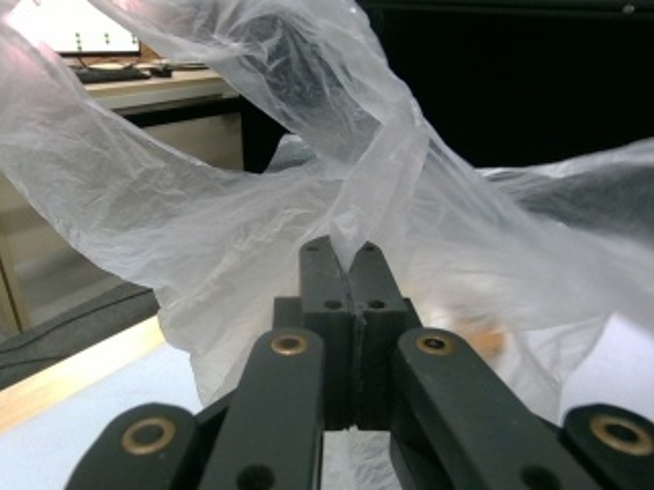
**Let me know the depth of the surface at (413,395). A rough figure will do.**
7 centimeters

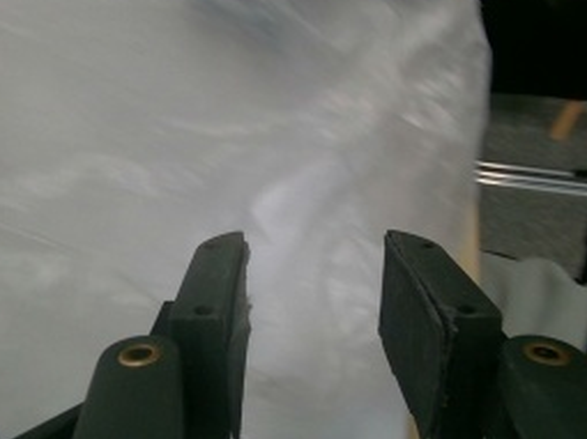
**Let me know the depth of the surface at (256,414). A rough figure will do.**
16 centimeters

